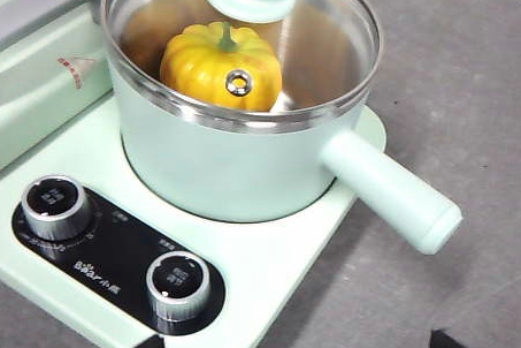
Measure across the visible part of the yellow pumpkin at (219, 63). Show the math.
Real size ~ 7.7 cm
Edges: (164, 50), (281, 78)
Size in pixels = sqrt((281 - 164)**2 + (78 - 50)**2) = 120 px
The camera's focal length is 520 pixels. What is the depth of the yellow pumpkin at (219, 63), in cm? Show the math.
Distance = focal length * real size / size in pixels = 520 * 7.7 / 120 = 33.4 cm
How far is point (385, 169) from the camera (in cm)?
28.3
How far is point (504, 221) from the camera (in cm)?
43.8
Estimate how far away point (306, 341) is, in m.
0.35
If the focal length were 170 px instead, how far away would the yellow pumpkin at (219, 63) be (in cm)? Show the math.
Distance = focal length * real size / size in pixels = 170 * 7.7 / 120 = 10.9 cm
